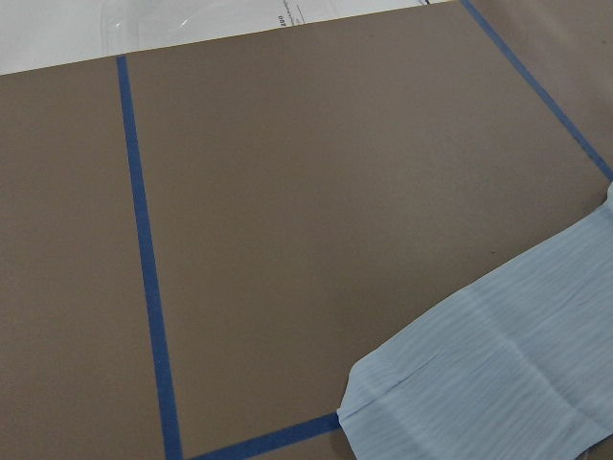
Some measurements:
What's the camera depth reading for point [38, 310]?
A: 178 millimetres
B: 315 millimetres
B
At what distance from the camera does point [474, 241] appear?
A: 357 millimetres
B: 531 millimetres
A
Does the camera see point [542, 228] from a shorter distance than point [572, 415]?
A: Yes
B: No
B
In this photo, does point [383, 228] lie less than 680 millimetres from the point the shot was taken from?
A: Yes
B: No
A
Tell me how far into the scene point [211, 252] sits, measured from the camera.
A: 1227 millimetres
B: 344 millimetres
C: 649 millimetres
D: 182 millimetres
B
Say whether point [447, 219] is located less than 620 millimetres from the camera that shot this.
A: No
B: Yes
B
